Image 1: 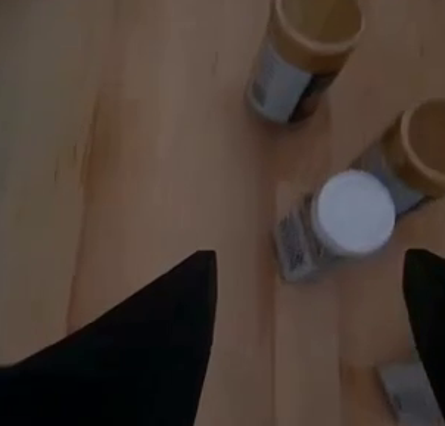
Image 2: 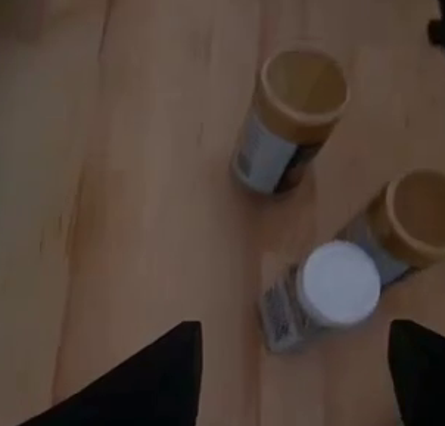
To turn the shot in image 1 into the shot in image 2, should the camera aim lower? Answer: no
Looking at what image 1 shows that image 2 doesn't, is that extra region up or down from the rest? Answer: down
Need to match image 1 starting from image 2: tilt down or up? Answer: down
